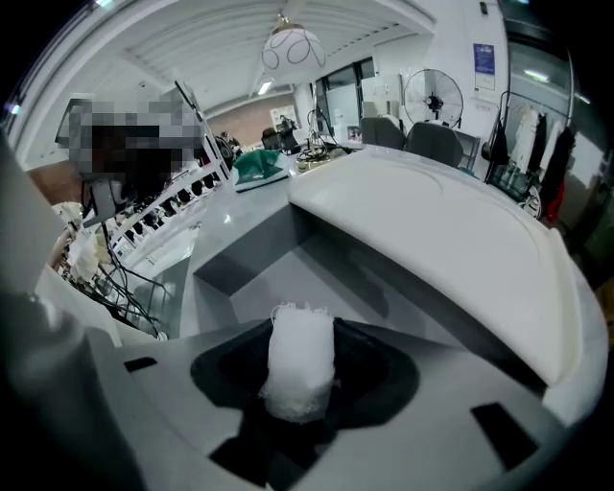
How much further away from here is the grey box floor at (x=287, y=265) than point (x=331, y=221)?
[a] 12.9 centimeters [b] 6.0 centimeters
b
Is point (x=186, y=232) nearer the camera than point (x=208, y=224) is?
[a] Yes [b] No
b
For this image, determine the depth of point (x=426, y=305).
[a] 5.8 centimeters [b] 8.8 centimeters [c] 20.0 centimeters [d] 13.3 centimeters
b
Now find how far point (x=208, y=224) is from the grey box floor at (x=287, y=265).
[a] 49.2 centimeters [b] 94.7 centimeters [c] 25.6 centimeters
c
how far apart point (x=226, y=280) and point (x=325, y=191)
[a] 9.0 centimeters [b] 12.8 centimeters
b
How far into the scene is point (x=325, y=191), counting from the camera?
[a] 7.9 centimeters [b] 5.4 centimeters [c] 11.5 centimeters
c
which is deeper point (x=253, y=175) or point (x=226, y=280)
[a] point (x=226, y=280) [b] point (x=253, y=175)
b
